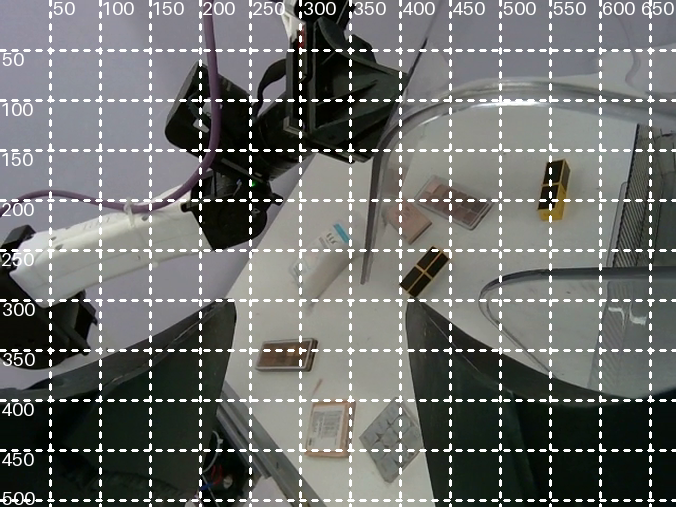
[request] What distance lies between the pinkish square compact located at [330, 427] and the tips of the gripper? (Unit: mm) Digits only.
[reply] 449
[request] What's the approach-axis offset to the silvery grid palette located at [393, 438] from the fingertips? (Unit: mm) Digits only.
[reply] 61
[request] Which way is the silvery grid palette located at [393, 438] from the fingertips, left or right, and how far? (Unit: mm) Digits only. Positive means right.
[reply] +70
